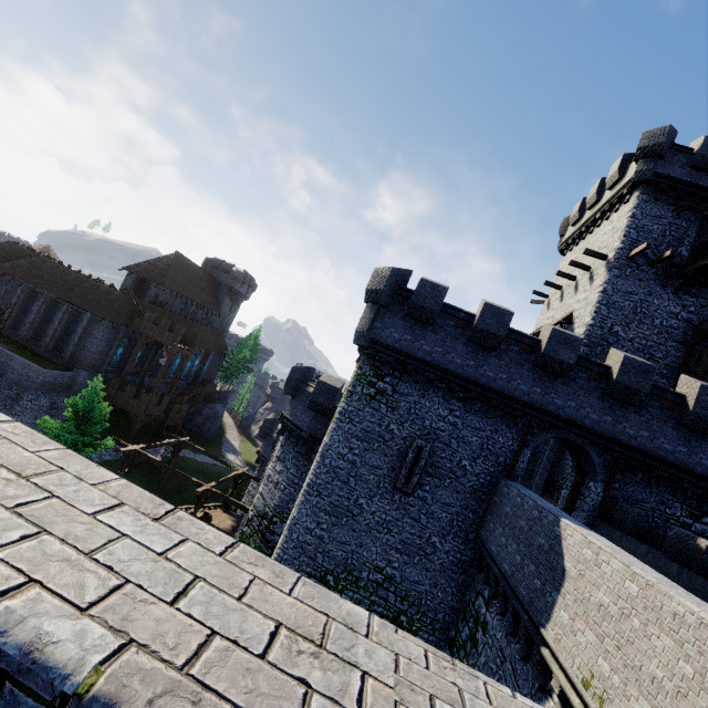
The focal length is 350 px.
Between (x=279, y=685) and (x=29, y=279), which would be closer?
(x=279, y=685)

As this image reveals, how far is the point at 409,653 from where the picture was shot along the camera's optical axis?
159cm

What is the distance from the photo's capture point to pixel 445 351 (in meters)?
16.0

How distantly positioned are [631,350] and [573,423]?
28.0ft

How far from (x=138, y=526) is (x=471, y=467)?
15909mm

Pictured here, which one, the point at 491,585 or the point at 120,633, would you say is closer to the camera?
the point at 120,633

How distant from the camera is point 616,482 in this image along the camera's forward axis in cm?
1495

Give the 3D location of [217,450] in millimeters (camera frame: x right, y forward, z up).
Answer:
(-21504, 55719, -15236)

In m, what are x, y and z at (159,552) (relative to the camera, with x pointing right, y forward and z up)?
(-0.84, 1.53, -0.86)

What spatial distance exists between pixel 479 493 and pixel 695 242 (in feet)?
66.7

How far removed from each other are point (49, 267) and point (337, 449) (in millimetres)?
43780

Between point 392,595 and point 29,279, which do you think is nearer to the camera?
point 392,595

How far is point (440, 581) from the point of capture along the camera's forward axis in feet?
49.8

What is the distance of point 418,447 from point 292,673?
15275 mm

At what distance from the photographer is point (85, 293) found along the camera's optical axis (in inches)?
1516

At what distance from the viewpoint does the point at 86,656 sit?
99 cm

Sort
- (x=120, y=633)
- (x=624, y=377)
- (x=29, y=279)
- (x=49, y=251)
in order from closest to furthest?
1. (x=120, y=633)
2. (x=624, y=377)
3. (x=29, y=279)
4. (x=49, y=251)

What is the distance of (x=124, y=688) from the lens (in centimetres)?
96

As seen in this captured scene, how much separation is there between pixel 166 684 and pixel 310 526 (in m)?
16.6

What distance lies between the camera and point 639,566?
7008 mm

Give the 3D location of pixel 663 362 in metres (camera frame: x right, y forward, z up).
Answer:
(17.14, 19.62, -0.46)

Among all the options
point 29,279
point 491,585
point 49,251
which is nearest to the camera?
point 491,585

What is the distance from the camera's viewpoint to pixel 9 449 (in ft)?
5.86
